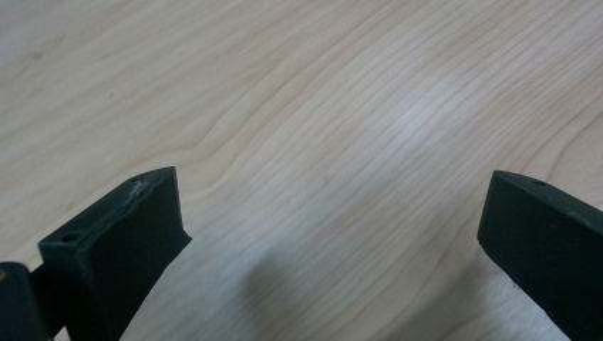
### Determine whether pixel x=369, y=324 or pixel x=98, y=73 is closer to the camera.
Pixel x=369, y=324

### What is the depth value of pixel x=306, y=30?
17.4 centimetres

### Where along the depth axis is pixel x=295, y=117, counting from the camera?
14.6 centimetres

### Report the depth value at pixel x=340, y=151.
13.3 centimetres

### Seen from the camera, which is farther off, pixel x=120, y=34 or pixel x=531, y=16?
Pixel x=120, y=34

